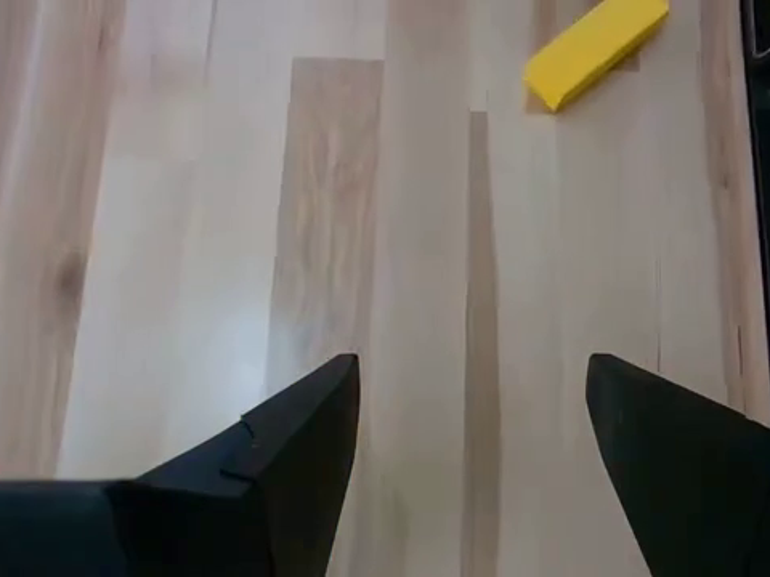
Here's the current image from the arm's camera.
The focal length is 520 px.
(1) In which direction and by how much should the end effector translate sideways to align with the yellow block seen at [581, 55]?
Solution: Probably 6.5 cm right.
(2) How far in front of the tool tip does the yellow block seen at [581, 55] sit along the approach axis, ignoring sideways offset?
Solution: 17.6 cm ahead.
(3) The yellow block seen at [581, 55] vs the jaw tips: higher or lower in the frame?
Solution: In the frame, the yellow block seen at [581, 55] appears higher than the jaw tips.
